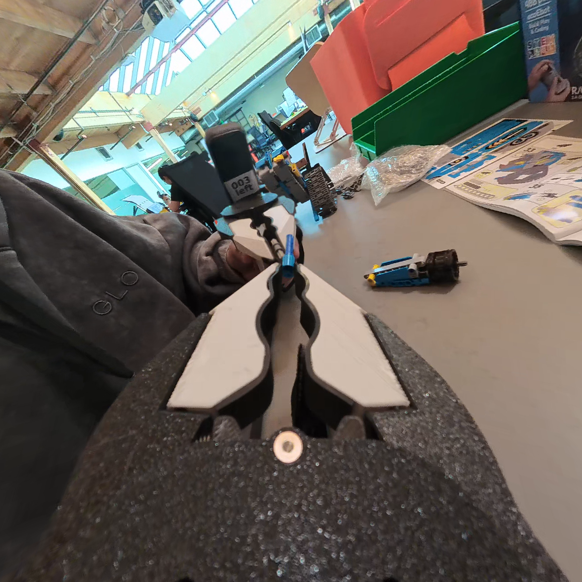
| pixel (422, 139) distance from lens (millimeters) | 473 |
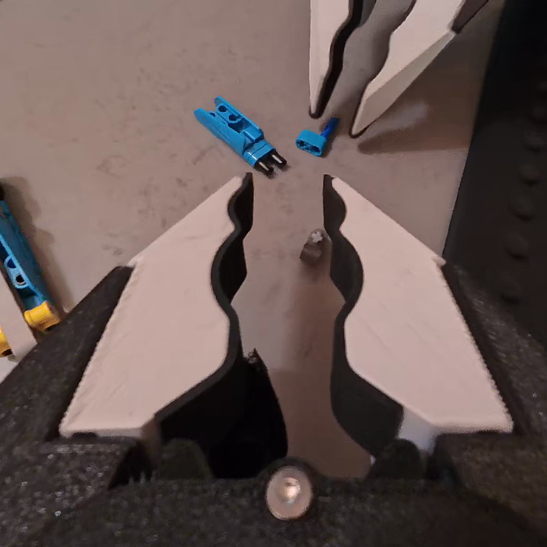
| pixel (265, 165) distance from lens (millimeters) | 205 |
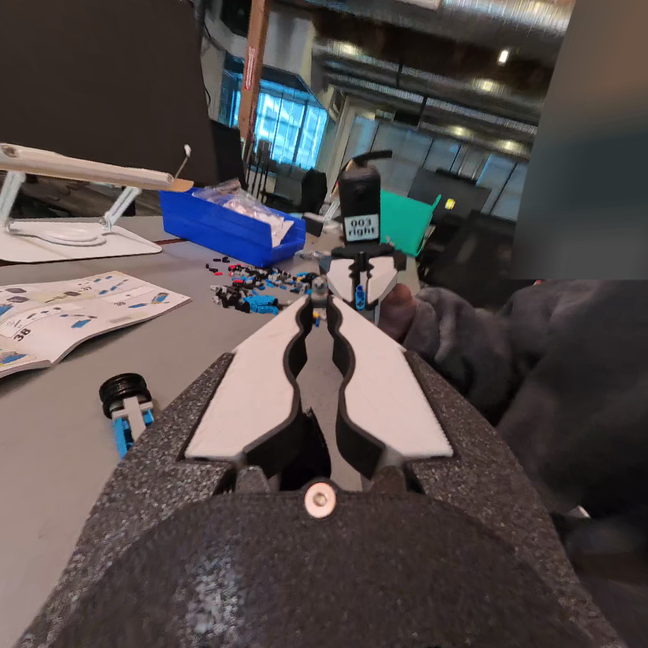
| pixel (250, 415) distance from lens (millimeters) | 72 |
